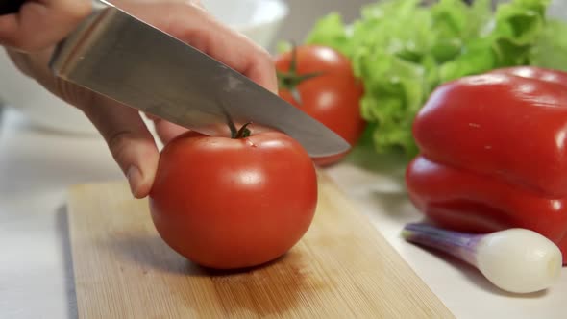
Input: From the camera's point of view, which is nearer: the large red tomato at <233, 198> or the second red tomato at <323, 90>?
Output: It looks like the large red tomato is nearer.
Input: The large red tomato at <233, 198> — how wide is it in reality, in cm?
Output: I'd estimate 7.9 cm.
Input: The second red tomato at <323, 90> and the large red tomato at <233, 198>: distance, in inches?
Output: Close to 7.4 in.
